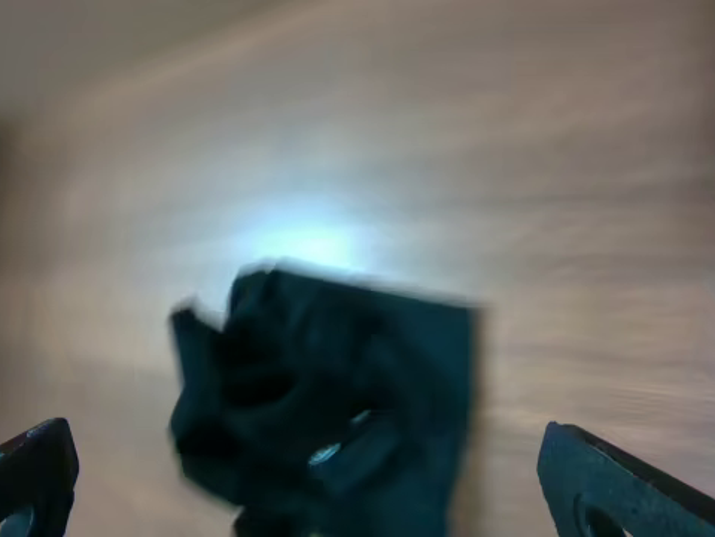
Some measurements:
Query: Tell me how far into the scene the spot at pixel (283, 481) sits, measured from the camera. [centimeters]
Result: Around 38.5 cm.
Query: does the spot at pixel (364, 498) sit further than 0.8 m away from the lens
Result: No
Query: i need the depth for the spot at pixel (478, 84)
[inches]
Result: Roughly 15.1 in.
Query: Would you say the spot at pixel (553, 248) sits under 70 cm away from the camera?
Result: Yes
